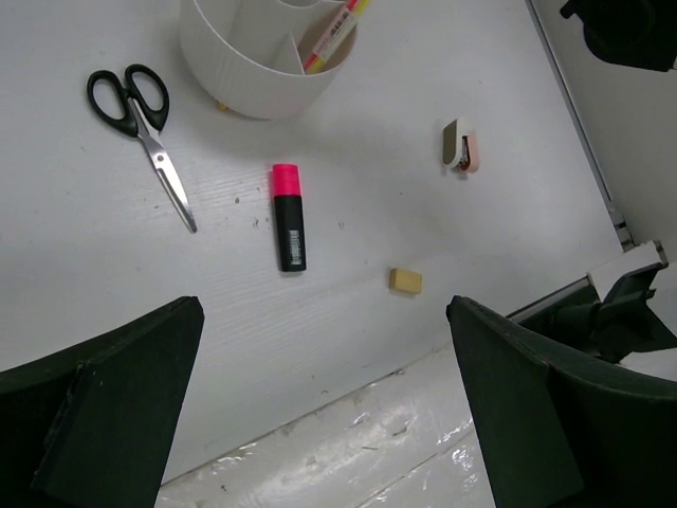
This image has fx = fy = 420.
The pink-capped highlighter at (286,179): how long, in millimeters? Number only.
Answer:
104
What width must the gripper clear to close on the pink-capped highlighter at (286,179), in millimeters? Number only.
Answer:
25
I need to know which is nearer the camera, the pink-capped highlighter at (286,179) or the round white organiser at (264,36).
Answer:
round white organiser
